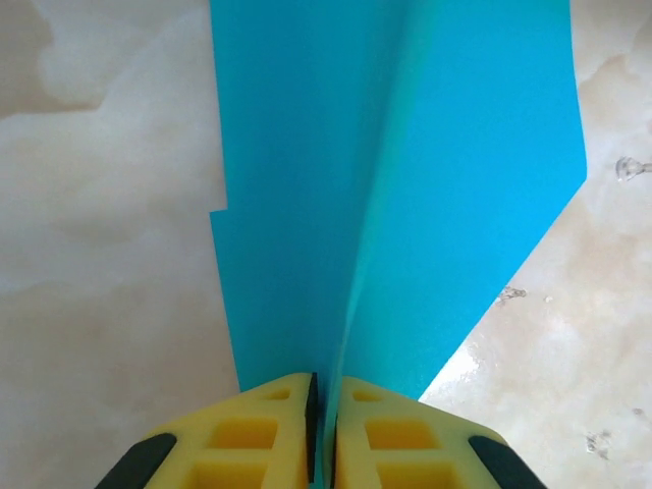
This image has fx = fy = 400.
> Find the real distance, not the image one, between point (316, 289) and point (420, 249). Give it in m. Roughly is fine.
~0.03 m
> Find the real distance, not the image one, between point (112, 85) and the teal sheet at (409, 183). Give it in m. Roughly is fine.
~0.07 m
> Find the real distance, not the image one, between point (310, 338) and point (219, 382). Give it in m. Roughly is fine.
~0.02 m
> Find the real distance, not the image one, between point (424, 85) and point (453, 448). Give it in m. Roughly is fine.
~0.08 m
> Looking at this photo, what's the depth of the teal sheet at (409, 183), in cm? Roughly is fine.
~10 cm
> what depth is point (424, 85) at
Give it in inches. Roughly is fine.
~4 in
